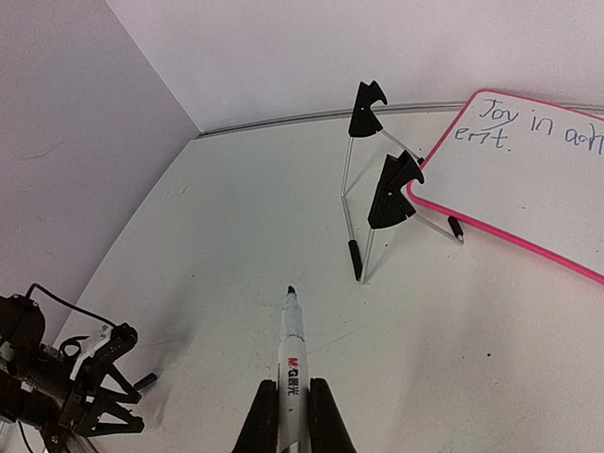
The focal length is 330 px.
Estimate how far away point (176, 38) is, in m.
0.652
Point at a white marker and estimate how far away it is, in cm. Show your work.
Location: (292, 344)
Opposite edges: (276, 369), (308, 369)
Span in pixels = 308 - 276 = 32 px
True span ≈ 1.0 cm
Distance = focal length * true span / span in pixels = 330 * 1.0 / 32 = 10.3 cm
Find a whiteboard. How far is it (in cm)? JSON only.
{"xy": [479, 222], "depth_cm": 32.8}
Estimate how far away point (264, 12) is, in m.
0.528
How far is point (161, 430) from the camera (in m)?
0.339
